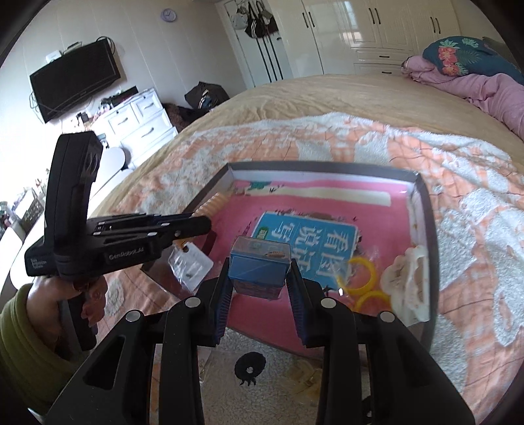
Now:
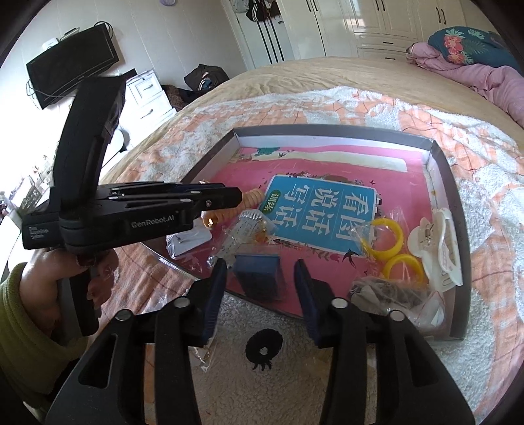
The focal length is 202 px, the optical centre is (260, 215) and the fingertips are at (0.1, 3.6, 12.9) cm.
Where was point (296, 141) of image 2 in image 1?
[286, 176]
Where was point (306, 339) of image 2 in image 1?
[285, 361]
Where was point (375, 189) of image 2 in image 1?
[356, 226]
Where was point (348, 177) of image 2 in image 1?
[332, 213]
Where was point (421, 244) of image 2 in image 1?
[390, 283]
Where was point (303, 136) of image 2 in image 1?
[292, 172]
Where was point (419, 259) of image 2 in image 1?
[389, 297]
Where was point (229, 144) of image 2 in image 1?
[224, 177]
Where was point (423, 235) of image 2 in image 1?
[394, 275]
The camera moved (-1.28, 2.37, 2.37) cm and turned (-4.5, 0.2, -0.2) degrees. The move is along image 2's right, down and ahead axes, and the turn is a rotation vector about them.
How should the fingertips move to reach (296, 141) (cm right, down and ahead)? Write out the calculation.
In image 1: (286, 176)
Lens distortion: too large to triangulate
Estimated depth ≈ 27.2 cm
Right of the camera ≈ 5.3 cm
Down from the camera ≈ -10.6 cm
Offset = (right, down, depth) − fingertips = (5.3, -10.6, 27.2) − (0.1, 3.6, 12.9) = (5.2, -14.2, 14.3) cm
Is that point where the fingertips would close? no
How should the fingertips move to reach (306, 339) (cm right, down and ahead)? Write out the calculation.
In image 1: (285, 361)
Lens distortion: too large to triangulate
Estimated depth ≈ 12.4 cm
Right of the camera ≈ 3.4 cm
Down from the camera ≈ 9.1 cm
Offset = (right, down, depth) − fingertips = (3.4, 9.1, 12.4) − (0.1, 3.6, 12.9) = (3.3, 5.5, -0.5) cm
Is that point where the fingertips would close? no
